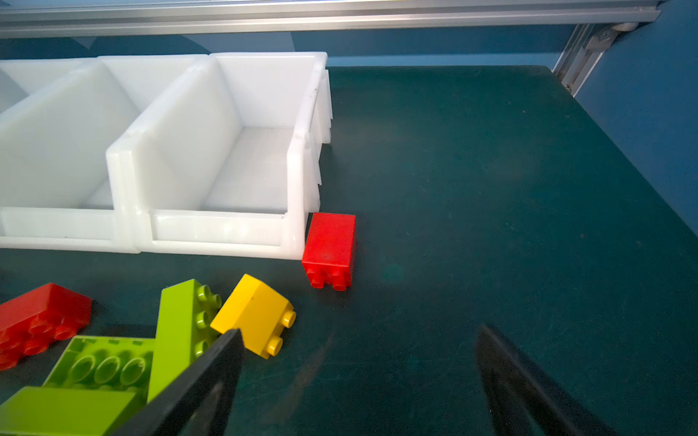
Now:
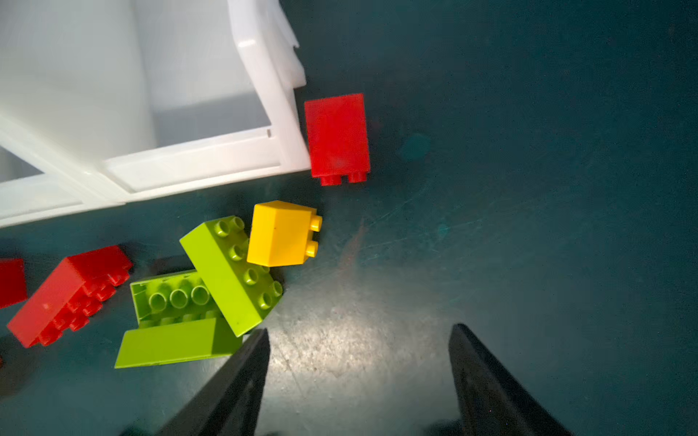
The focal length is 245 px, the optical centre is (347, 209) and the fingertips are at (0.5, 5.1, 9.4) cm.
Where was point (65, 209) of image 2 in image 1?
[92, 242]
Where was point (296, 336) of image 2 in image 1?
out of view
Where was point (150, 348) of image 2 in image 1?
[35, 413]
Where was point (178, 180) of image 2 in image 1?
[195, 239]
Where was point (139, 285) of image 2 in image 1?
[81, 340]
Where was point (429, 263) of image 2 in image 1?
[395, 401]
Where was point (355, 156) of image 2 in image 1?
[341, 254]
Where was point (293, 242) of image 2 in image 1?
[260, 325]
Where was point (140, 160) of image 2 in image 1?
[181, 215]
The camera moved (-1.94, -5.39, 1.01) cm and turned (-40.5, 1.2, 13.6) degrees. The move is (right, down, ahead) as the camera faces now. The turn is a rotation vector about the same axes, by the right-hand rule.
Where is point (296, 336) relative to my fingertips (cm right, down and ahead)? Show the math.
Same point in image 1: out of view, so can't triangulate
Estimated depth ≈ 17.3 cm
Right of the camera ≈ -3.7 cm
Down from the camera ≈ 8.4 cm
From the fingertips = (right, down, depth) - fingertips = (-3.7, 8.4, 17.3) - (0.5, 5.1, 9.4) = (-4.2, 3.3, 7.9) cm
Between the fingers? no
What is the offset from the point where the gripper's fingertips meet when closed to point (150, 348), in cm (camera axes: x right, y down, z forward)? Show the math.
Same point in image 1: (35, 413)
Lens distortion: small
Without the rotation = (35, 413) rotated by (40.5, -1.2, -13.6) degrees = (140, 254)
Shift in y = 254 - 348 = -94 px
Pixels from centre = 254 - 209 = 45 px
Depth = (focal length × move down - pixels from centre × move ahead) / shift = (245 × (-5.39) - 45 × 1.01) / (-94) = (-1320.55 - 45.45) / (-94) = -1366 / (-94) = 14.5 cm
Right of the camera ≈ -11.7 cm
Down from the camera ≈ 7.7 cm
From the fingertips = (right, down, depth) - fingertips = (-11.7, 7.7, 14.5) - (0.5, 5.1, 9.4) = (-12.2, 2.6, 5.1) cm
Between the fingers? no
